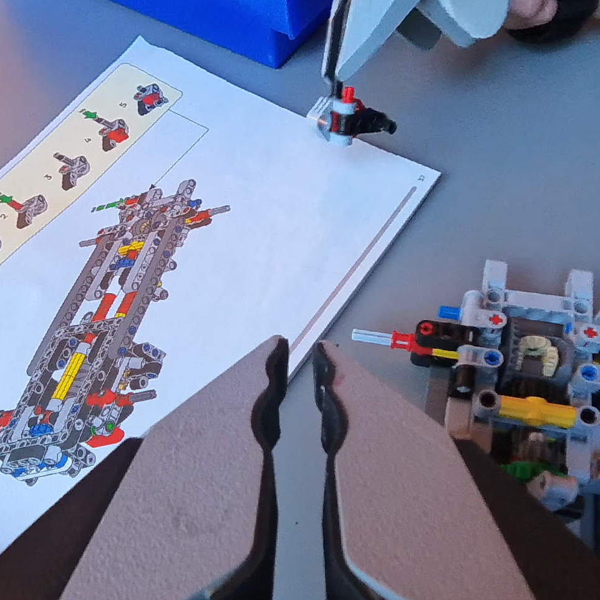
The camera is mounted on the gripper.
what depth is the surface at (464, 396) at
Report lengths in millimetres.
177 mm
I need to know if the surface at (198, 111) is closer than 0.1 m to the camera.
no
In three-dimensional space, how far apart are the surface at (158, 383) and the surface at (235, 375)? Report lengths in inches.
4.1 in
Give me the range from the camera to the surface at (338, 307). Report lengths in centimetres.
22.0 cm
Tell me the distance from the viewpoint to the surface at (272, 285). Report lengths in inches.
9.0 in
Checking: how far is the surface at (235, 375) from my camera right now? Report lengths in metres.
0.113 m
